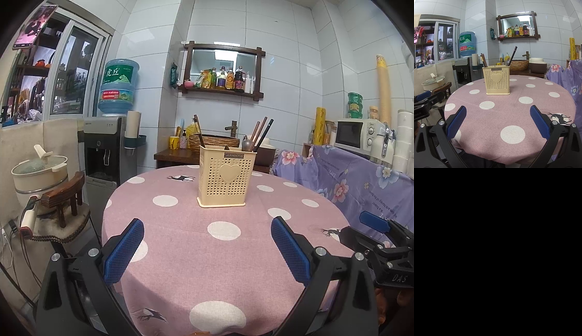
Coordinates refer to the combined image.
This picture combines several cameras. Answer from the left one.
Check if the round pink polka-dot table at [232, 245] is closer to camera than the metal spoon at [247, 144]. Yes
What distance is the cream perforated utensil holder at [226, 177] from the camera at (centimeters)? The depth is 39.8 cm.
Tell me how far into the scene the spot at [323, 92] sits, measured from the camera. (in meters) It's 1.172 m away.
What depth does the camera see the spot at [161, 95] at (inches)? Somewhere near 39.4 in.
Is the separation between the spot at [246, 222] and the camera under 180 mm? No
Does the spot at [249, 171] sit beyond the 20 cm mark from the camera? Yes
